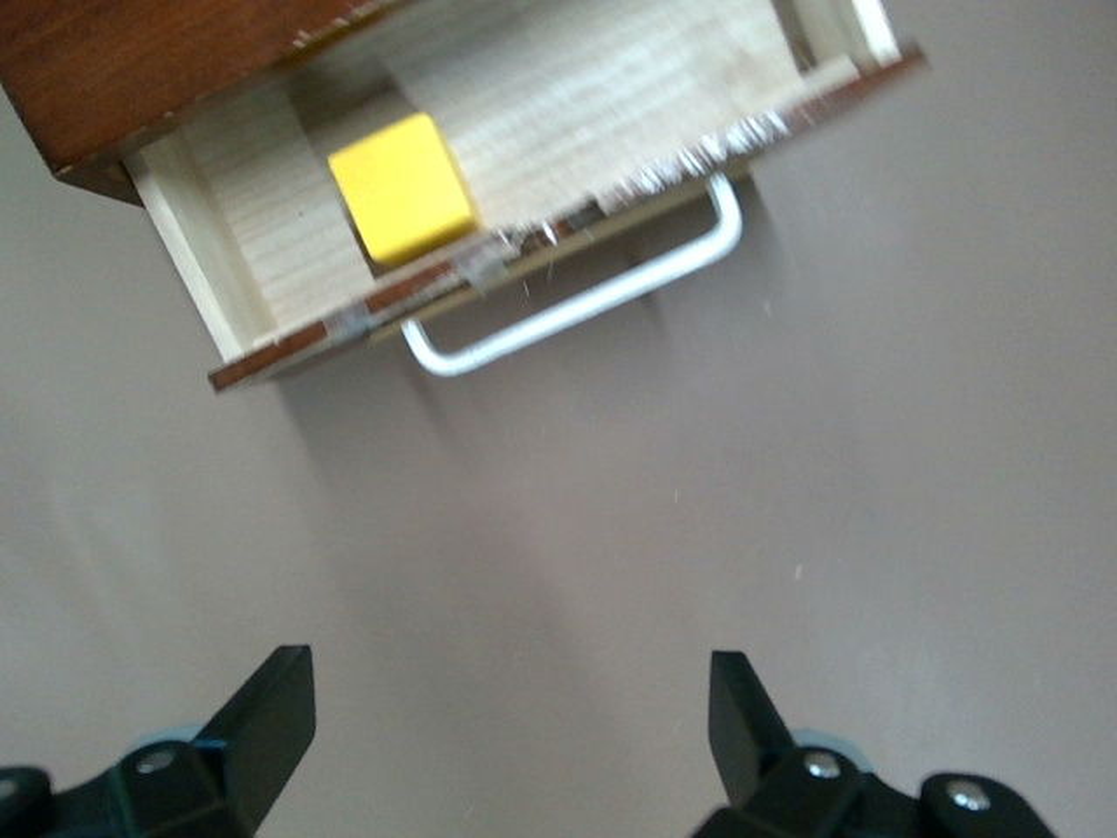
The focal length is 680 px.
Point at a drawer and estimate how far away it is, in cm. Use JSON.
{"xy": [587, 114], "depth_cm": 33.6}
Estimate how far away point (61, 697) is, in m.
0.51
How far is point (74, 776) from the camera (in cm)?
52.1
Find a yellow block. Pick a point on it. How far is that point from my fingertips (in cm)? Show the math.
Where the fingertips would meet: at (518, 667), depth ≈ 16.4 cm
Yellow block: at (402, 182), depth ≈ 29.6 cm
Ahead = object depth - fingertip depth = 29.6 - 16.4 = 13.2 cm
Right of the fingertips ≈ -6.0 cm
Down from the fingertips ≈ -16.5 cm
Distance = √(ahead² + right² + down²) = √(13.2² + (-6.0)² + (-16.5)²) = 22.0 cm
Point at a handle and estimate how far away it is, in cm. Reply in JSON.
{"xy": [711, 245], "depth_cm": 31.2}
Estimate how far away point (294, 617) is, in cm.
50.0
